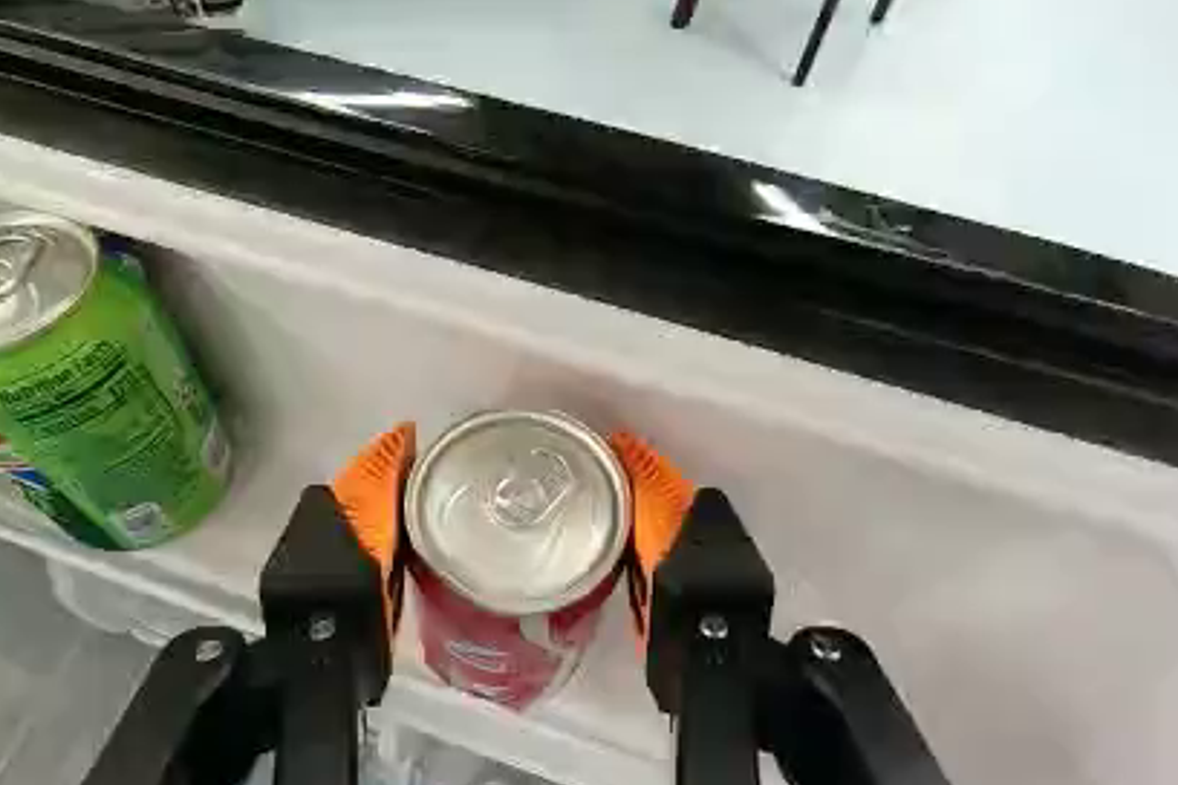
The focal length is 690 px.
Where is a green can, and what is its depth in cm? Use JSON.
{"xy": [70, 353], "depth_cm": 17.0}
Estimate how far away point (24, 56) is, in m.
0.147
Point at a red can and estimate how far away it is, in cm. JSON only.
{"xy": [518, 497], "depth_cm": 16.2}
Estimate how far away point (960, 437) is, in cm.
14.2
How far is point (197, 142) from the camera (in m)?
0.149
